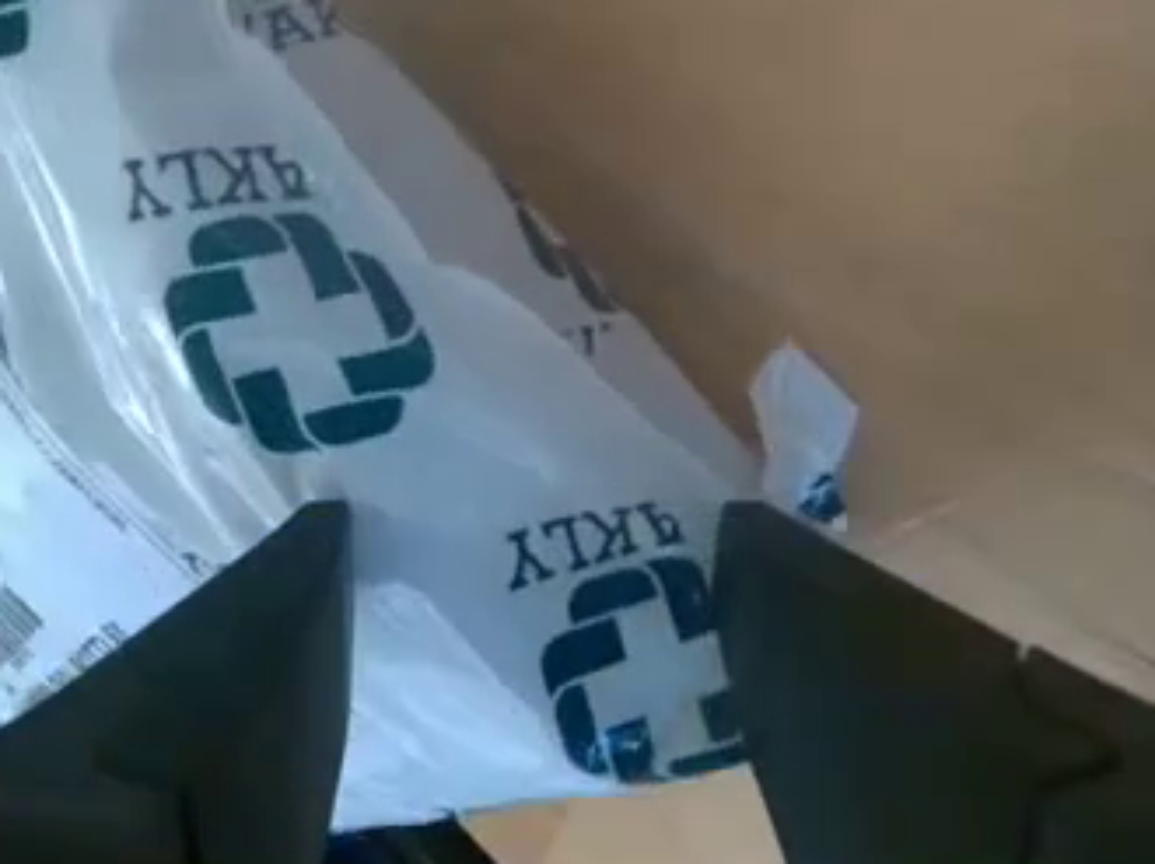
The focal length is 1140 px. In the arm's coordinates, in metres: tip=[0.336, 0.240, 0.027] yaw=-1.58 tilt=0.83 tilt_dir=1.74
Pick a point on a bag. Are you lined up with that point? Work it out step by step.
Bag: pixel (250, 365)
Going straight down, the gripper lands at: (563, 552)
Offset right in the picture ≈ -0.021 m
Offset up in the picture ≈ 0.019 m
Picture right, in the arm's axes = (cos(yaw), sin(yaw)) = (cos(-1.58), sin(-1.58)) = (-0.009, -1.000)
Picture up, in the arm's axes = (-sin(yaw), cos(yaw)) = (1.000, -0.009)
Move = offset right * picture right + offset up * picture up = -0.021 * (-0.009, -1.000) + 0.019 * (1.000, -0.009) = (0.019, 0.021) m
Target = tip + move = (0.336, 0.240) + (0.019, 0.021) = (0.355, 0.261) m
Length of the move = sqrt(0.019^2 + 0.021^2) = 0.028 m
Lined up (within 0.02 m)? 0.028 >= 0.02, so no
